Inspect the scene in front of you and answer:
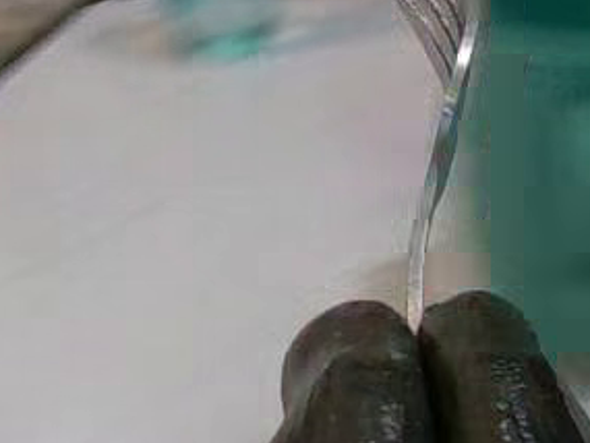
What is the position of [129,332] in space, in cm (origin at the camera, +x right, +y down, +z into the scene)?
(-5.3, 3.6, 27.3)

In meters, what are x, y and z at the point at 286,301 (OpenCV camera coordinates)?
(-0.002, 0.026, 0.275)

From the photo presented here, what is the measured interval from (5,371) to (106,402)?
0.042 m

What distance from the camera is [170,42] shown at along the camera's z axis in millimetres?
567

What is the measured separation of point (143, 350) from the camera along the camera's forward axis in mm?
263

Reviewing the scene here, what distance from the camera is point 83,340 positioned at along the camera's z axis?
0.897 ft

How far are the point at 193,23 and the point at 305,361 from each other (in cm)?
46.7

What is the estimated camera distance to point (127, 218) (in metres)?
0.348

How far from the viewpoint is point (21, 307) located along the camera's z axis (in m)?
0.298

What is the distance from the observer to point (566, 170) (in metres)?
0.185

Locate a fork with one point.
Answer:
(421, 19)

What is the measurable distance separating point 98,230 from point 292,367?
0.268 meters

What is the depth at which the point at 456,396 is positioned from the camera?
7.2 centimetres

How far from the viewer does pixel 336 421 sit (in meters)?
0.067
